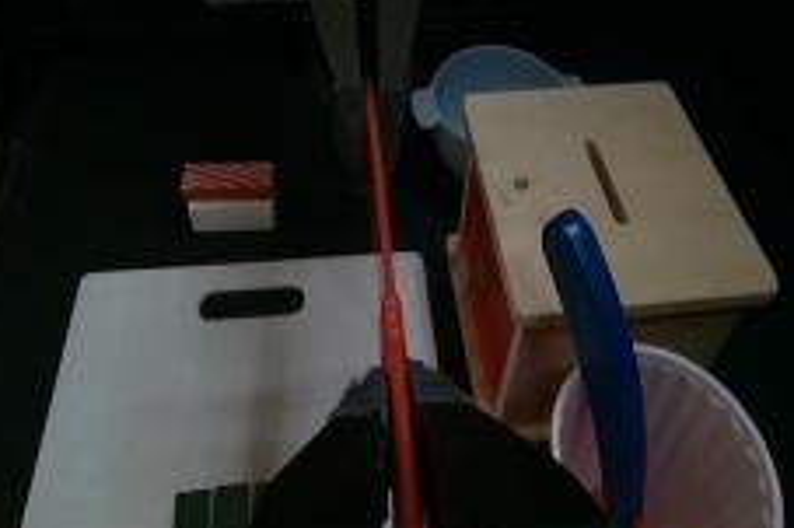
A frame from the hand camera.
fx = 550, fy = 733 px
Query: Which half of the frame is the worse place to drop a tool that must not touch the part of the white cutting board near [169, 410], right or left?
[A] left
[B] right
Result: [A]
Query: On a centred gripper, which side is a bumper pad against the white cutting board near [169, 410] least needed, right or left?
[A] left
[B] right
Result: [B]
Query: Where would you grab the red-and-white toy, its right or left side, to pull it out toward the nearest side edge of the image?
[A] left
[B] right
Result: [A]
Query: If this image were split down the middle into two tiles, which tile would hold the red-and-white toy, right or left?
[A] right
[B] left
Result: [B]
